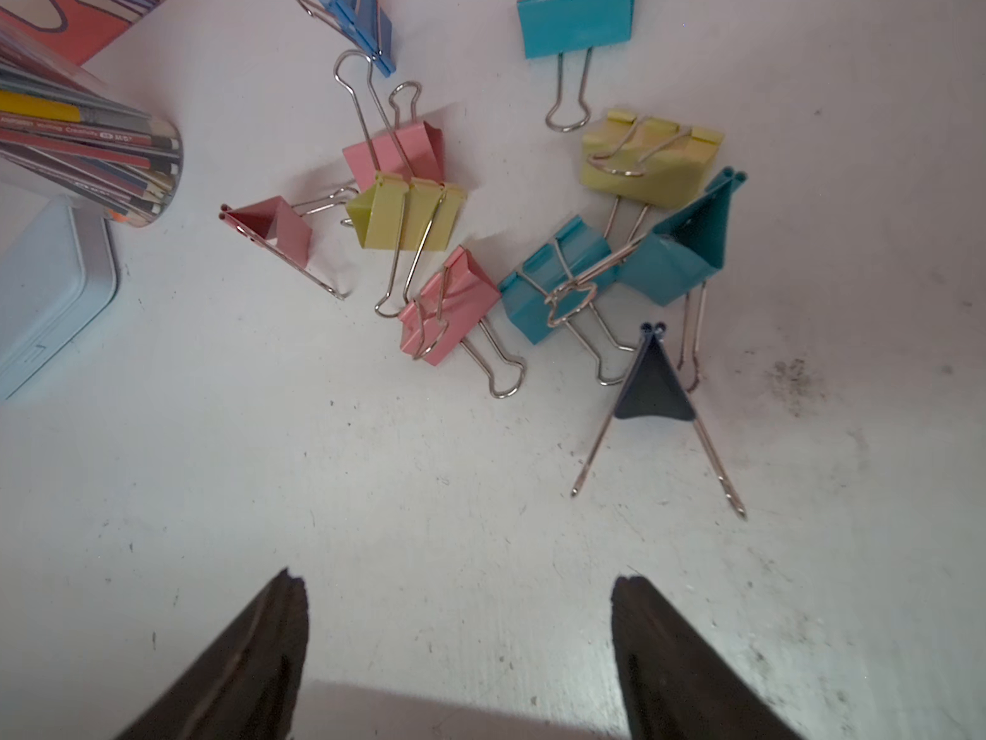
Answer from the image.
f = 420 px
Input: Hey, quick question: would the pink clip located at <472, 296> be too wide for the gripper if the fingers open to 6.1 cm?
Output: no
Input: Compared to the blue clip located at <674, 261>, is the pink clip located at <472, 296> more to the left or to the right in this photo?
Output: left
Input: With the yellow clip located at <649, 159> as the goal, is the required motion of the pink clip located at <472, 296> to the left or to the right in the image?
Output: right
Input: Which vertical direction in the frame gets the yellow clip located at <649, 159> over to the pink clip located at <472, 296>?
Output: down
